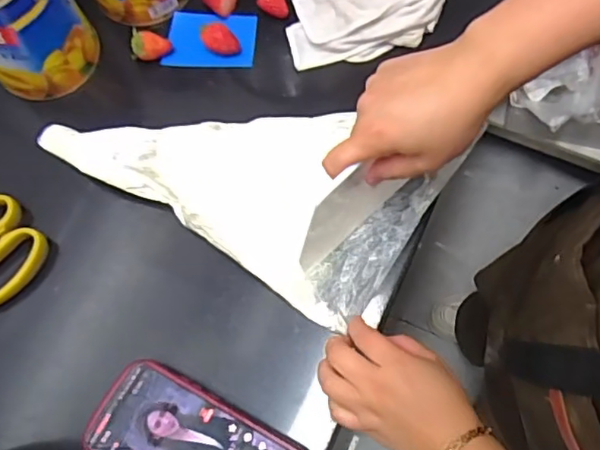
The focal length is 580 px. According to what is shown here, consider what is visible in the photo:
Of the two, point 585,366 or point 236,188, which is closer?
point 585,366

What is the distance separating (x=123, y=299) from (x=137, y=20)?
88.1 centimetres

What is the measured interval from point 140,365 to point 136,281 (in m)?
0.935

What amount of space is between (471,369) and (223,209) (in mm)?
868

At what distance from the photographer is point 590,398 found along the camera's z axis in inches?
13.42

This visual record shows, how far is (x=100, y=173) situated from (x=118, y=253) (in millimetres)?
839

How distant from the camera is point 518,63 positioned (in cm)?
33.6

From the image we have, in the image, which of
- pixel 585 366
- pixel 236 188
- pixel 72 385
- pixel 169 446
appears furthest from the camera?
pixel 72 385

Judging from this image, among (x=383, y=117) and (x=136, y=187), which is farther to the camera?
(x=136, y=187)

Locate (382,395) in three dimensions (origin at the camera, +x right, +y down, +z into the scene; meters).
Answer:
(0.061, 0.125, 0.409)

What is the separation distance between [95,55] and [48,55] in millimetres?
52

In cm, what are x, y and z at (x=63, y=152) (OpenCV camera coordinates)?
(-20.2, -6.1, 53.3)

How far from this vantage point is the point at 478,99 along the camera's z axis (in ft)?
1.148

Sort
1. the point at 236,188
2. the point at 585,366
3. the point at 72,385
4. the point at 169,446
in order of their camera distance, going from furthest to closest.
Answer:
the point at 72,385 > the point at 236,188 > the point at 169,446 > the point at 585,366

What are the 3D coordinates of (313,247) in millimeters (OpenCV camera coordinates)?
(14, 21, 504)

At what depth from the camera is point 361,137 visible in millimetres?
375

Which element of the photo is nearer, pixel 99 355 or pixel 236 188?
pixel 236 188

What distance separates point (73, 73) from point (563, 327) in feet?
1.560

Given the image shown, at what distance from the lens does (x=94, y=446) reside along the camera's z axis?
1.464ft

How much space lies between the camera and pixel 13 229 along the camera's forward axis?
52.1 cm

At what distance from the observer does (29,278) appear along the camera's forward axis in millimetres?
515

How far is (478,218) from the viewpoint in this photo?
1290 mm

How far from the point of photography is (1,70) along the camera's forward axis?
537 millimetres
